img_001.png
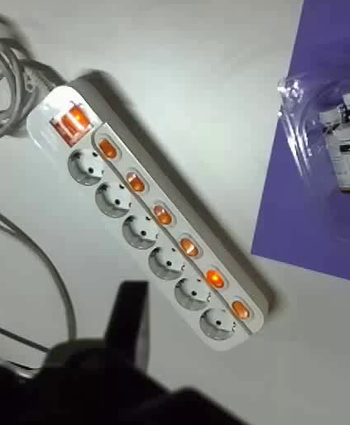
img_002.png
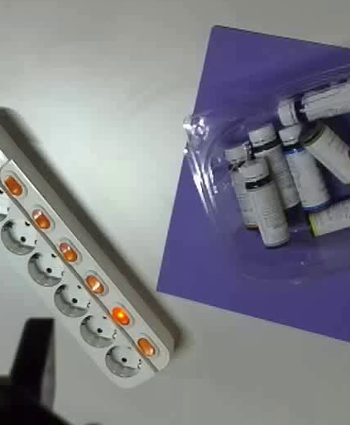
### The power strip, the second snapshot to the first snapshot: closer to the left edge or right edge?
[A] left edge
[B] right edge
[B] right edge

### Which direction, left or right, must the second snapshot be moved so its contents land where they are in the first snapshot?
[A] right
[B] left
[A] right

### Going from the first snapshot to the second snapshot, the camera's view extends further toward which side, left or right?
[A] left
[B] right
[B] right

